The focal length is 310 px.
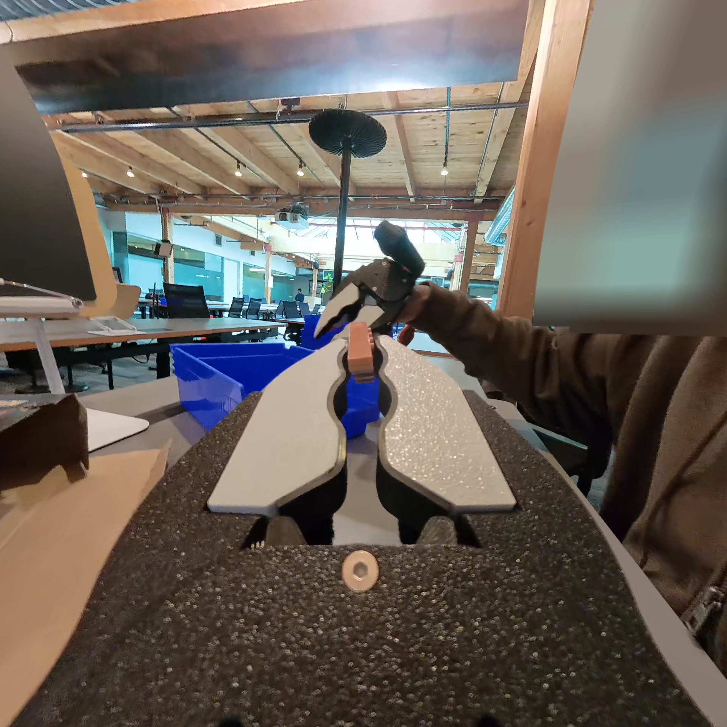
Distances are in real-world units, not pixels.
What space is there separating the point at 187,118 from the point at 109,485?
5120 millimetres

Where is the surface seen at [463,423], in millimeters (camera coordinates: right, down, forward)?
(27, 16, 83)

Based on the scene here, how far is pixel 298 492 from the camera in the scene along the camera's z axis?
2.60 inches

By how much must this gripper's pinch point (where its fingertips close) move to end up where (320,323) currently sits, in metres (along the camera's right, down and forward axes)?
(-0.059, -0.045, 0.278)

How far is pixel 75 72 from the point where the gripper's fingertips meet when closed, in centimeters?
394.8

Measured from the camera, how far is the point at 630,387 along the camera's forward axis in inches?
13.80

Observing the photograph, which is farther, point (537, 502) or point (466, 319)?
point (466, 319)

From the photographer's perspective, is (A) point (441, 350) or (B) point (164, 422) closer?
(B) point (164, 422)

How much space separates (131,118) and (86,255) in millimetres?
5483

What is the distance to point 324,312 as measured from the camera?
1.388 ft

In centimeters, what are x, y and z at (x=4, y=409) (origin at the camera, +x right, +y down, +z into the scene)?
(-30.1, 3.9, 25.6)

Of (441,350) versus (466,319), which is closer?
(466,319)

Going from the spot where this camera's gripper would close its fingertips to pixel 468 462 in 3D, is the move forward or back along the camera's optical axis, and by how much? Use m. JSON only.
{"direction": "back", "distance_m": 0.072}

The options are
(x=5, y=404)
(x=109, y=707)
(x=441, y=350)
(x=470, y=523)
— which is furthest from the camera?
(x=441, y=350)

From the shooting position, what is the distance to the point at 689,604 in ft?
0.698

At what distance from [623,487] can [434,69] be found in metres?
2.415

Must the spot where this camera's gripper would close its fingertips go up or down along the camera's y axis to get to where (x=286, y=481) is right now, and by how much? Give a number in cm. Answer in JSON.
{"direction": "down", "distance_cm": 3.6}

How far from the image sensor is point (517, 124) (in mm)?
3783

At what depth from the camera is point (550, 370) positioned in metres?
0.440

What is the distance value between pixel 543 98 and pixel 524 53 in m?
1.515

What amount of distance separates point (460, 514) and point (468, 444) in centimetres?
1.9

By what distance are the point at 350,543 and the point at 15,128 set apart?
641 mm

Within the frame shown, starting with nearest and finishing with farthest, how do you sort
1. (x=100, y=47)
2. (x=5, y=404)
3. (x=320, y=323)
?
(x=5, y=404) < (x=320, y=323) < (x=100, y=47)

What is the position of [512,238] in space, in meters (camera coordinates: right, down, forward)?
(0.816, -0.681, 1.665)

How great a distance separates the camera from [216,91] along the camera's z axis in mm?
2159

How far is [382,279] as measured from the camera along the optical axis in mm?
417

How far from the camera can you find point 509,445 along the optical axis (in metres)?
0.076
